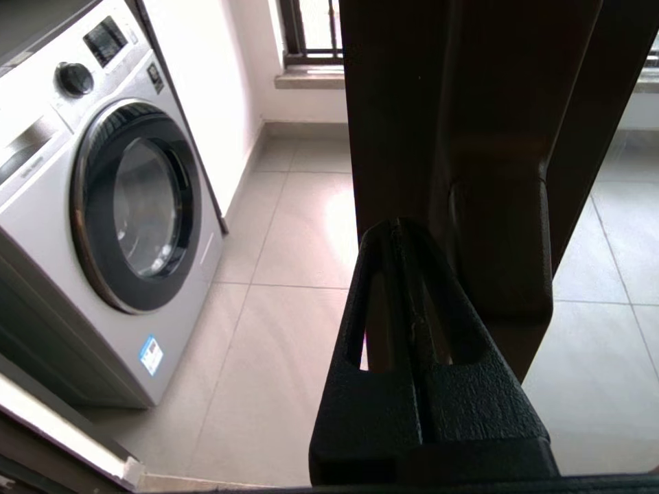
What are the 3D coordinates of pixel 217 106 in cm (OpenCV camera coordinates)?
(-37.8, -47.5, 151.8)

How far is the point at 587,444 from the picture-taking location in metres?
1.058

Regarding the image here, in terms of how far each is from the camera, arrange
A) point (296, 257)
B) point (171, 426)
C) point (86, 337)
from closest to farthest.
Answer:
1. point (86, 337)
2. point (171, 426)
3. point (296, 257)

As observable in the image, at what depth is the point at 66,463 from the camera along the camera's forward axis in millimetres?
876

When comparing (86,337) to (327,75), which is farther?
(327,75)

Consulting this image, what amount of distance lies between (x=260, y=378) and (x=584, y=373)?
892mm

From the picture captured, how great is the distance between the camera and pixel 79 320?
906 mm

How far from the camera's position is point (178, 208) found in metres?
1.232

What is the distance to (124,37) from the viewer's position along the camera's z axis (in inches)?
39.43

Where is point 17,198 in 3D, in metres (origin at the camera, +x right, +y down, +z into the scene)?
(-0.512, -0.080, 0.761)

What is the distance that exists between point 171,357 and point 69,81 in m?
0.716

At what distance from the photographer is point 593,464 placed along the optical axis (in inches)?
40.17

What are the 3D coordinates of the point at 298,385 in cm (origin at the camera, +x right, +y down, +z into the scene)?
(-8.5, 37.7, 121.9)

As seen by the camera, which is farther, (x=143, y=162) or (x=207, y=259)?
(x=207, y=259)

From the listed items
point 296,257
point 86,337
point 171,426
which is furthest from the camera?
point 296,257

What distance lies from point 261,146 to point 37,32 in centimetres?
109.3

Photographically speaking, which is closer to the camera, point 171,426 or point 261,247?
point 171,426

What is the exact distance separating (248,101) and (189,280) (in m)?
0.840

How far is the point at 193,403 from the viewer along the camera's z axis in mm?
1223

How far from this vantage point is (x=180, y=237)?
4.050 feet

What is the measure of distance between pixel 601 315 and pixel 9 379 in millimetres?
1416

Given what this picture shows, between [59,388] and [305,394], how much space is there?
0.614 metres

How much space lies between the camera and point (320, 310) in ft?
4.486
